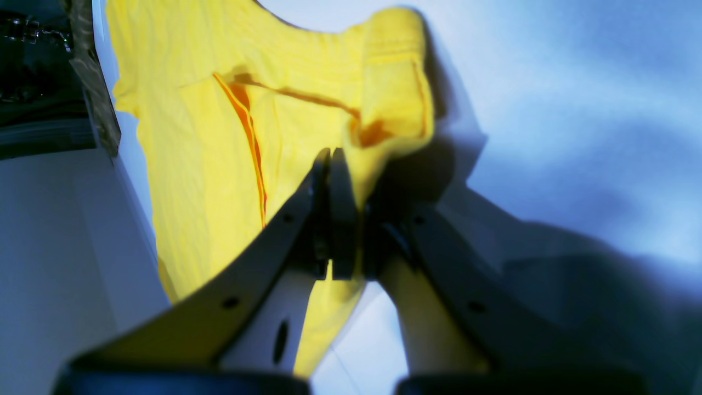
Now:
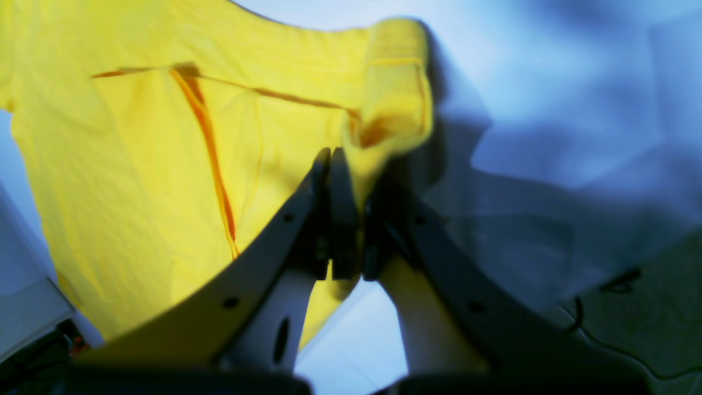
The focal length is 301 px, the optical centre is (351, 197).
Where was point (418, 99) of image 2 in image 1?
moved
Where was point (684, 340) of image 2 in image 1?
out of view
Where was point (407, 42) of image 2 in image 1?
moved
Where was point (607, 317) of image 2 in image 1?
out of view
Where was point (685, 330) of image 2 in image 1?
out of view
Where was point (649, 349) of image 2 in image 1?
out of view
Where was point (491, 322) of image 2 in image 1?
on the gripper
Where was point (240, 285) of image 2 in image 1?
on the gripper
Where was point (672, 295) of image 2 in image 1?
out of view
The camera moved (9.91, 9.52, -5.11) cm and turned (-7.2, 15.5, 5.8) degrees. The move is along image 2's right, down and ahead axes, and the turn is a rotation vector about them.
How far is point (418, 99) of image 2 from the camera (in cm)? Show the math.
Match in image 1: it moved, so can't triangulate
Estimated depth ~ 11.3 cm
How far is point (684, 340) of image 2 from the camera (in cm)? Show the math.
Match in image 1: out of view, so can't triangulate
Estimated depth ~ 74.5 cm
